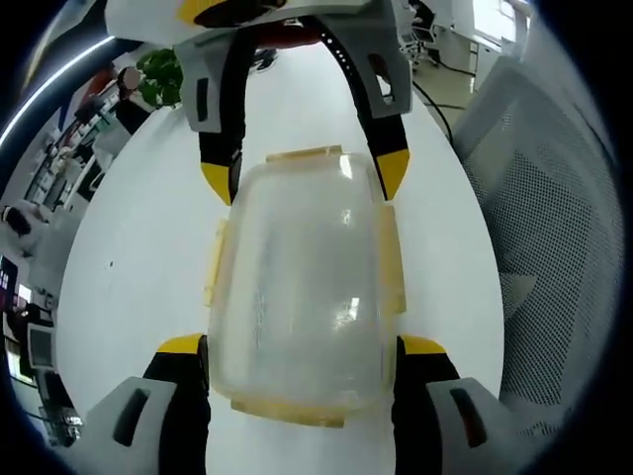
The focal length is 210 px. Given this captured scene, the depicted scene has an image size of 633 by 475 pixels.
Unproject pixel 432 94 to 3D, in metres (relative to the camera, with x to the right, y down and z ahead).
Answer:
(1.282, -1.539, 1.542)

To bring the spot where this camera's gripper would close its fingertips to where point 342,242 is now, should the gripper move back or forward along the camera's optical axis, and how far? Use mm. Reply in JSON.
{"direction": "forward", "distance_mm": 30}

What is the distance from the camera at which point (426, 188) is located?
0.200m

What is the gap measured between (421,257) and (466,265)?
48mm

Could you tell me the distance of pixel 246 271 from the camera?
15.6 centimetres

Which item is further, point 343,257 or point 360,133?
point 360,133

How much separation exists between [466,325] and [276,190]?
0.207 meters

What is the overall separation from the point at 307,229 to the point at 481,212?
0.628ft

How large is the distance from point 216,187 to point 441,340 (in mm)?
214

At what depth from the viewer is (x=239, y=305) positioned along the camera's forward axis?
14.6 centimetres

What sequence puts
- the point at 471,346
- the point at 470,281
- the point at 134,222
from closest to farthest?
the point at 471,346 < the point at 470,281 < the point at 134,222

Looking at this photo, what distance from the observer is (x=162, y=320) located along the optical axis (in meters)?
0.202

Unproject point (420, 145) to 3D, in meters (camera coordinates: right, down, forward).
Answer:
(0.143, -0.123, 0.229)

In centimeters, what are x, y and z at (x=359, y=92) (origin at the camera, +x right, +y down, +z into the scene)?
(2.5, -7.6, 8.7)

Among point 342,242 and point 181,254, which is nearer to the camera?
point 342,242

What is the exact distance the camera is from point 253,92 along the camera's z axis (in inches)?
16.95

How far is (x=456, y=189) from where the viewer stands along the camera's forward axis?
7.52 inches

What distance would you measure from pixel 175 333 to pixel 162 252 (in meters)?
0.124

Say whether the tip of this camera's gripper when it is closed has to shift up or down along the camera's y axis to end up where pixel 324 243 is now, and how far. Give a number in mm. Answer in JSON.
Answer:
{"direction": "up", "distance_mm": 47}

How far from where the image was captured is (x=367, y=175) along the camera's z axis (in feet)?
0.552

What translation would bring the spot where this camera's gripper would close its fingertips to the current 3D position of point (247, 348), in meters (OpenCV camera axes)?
(-0.044, 0.028, 0.008)

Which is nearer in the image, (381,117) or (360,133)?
(381,117)

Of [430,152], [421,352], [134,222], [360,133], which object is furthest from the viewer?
[134,222]

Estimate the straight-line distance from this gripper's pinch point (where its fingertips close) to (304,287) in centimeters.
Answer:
2.9

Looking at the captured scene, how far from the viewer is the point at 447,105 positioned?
56.22 inches

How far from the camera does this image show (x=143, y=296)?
22.6 cm

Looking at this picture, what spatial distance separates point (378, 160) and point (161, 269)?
0.957 feet
